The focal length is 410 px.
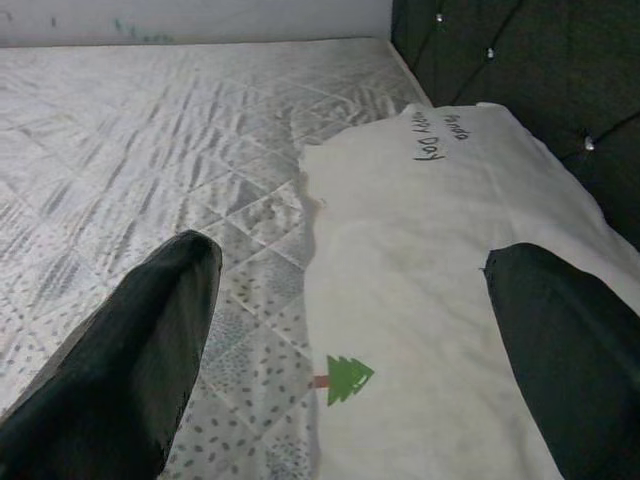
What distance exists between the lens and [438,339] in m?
0.312

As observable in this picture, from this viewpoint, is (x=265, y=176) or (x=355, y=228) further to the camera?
(x=265, y=176)

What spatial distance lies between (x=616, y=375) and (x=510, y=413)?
0.786 feet

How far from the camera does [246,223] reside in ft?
2.129

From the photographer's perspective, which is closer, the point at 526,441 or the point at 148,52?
the point at 526,441

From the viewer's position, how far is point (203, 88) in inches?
40.92

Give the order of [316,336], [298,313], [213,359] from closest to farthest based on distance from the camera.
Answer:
[316,336] < [213,359] < [298,313]

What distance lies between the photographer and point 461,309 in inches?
12.58

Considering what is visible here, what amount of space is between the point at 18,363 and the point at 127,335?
0.528m

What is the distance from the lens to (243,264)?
1.914 feet

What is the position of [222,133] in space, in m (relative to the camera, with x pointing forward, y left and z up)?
(0.866, 0.207, 0.218)

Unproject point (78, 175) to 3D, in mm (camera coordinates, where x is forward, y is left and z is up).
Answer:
(748, 444, 112)

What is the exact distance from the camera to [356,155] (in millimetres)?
529

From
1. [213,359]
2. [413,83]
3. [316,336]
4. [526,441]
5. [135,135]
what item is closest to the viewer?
[526,441]

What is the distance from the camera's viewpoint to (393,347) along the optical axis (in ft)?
1.066

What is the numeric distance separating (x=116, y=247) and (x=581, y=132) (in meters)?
0.639

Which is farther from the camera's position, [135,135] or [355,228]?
[135,135]

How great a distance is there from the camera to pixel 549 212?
0.372m

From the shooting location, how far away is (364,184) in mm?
469

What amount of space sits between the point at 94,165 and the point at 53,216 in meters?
0.152

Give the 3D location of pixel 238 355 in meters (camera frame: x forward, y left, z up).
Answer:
(0.474, 0.094, -0.139)

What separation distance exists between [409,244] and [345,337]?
4.06 inches

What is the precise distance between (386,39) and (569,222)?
1.112 metres
